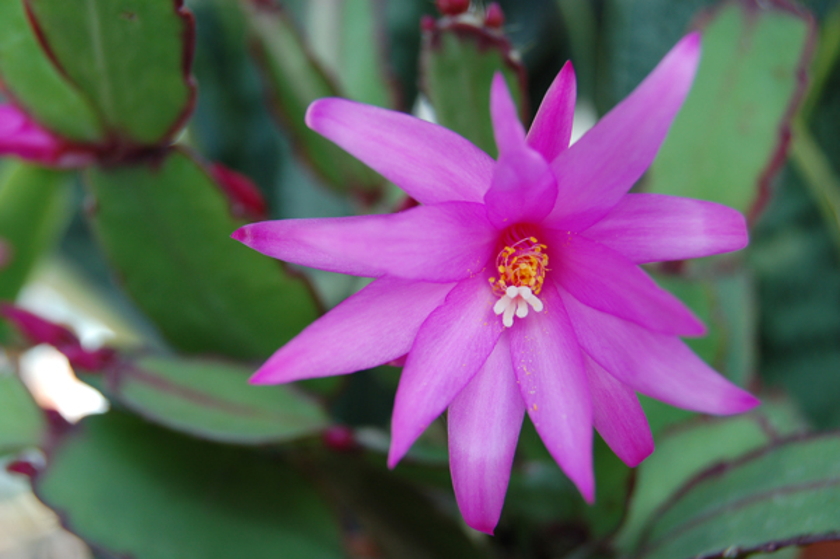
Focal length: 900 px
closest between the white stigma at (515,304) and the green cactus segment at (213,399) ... The white stigma.
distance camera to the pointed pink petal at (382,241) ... 70 millimeters.
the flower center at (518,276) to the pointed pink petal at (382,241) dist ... 17 millimeters.
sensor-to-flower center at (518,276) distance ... 82 millimeters.
